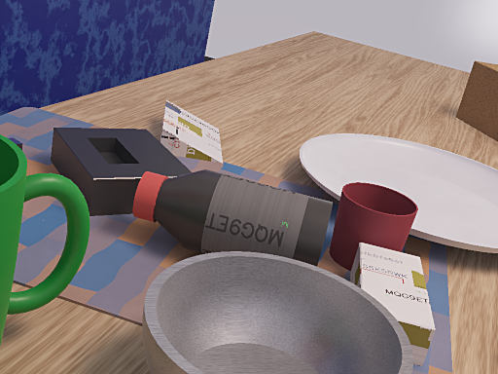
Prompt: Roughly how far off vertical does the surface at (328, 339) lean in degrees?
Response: 33 degrees

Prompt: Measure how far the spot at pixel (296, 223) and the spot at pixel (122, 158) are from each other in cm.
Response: 16.6 centimetres

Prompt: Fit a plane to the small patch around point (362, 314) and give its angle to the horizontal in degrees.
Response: 85 degrees

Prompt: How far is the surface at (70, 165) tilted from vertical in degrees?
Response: 0 degrees

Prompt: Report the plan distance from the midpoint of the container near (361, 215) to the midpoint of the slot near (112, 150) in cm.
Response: 19.0 centimetres

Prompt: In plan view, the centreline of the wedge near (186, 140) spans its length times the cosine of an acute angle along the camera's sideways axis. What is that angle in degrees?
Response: 85 degrees

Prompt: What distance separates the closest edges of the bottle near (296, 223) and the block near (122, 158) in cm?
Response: 1.1 centimetres

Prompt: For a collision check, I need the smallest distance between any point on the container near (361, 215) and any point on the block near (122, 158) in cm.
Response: 10.0 centimetres

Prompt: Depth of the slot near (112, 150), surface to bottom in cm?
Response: 1.2 centimetres

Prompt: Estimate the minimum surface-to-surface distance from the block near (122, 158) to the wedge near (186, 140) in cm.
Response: 2.5 centimetres

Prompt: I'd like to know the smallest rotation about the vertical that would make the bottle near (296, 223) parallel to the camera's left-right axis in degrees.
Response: 11 degrees

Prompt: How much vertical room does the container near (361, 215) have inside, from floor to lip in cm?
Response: 4.3 centimetres

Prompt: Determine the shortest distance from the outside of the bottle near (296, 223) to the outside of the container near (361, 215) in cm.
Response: 1.2 centimetres

